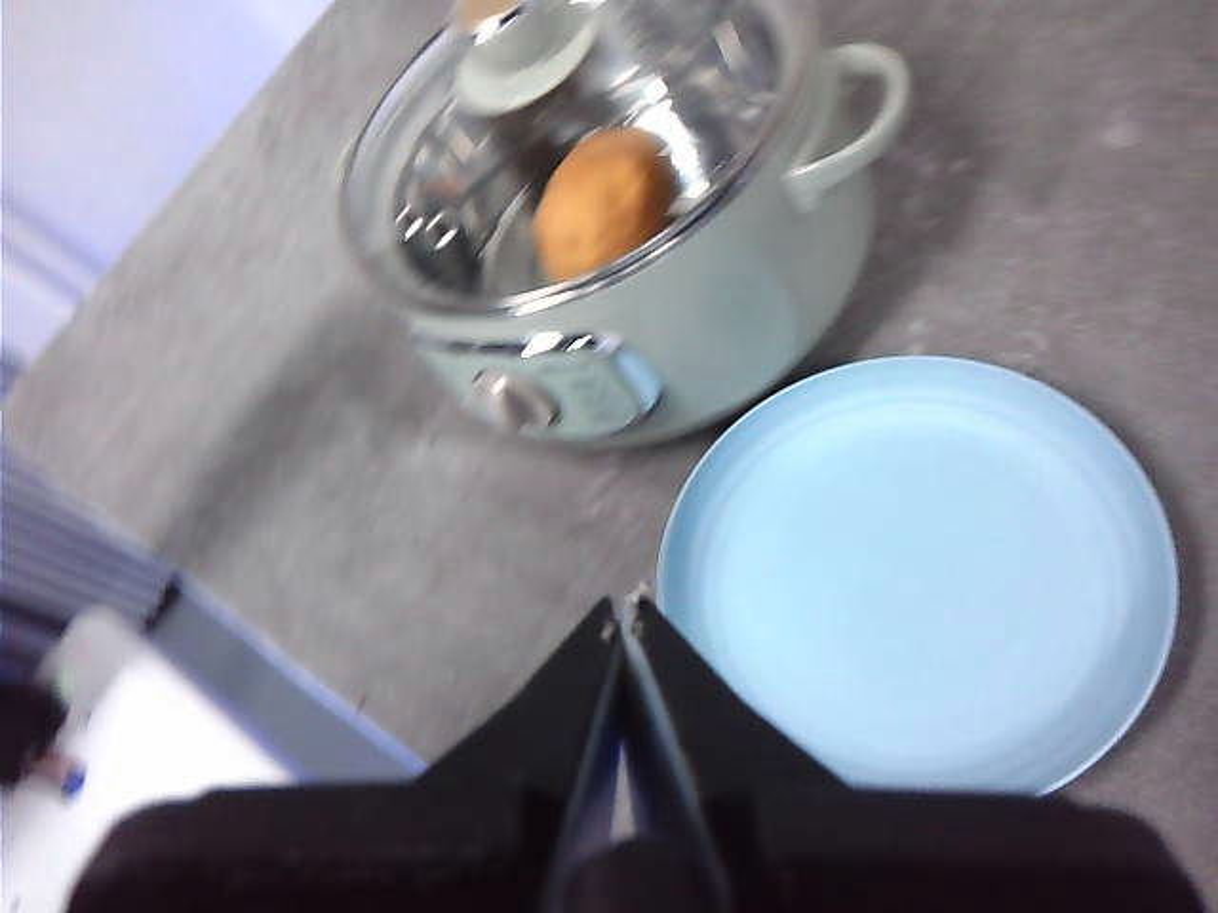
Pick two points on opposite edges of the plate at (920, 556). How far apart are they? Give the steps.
Real size ≈ 19.8 cm
Edge pixels: (746, 417), (1126, 728)
Size in the image = √((1126 - 746)² + (728 - 417)²) = 491 px
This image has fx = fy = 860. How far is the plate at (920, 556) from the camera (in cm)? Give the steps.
Distance = focal length × real size / size in the image = 860 × 19.8 / 491 = 34.7 cm
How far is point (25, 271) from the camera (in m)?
1.259
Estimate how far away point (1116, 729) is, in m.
0.302
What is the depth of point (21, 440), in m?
0.717
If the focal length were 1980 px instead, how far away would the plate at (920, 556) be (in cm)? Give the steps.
Distance = focal length × real size / size in the image = 1980 × 19.8 / 491 = 79.8 cm
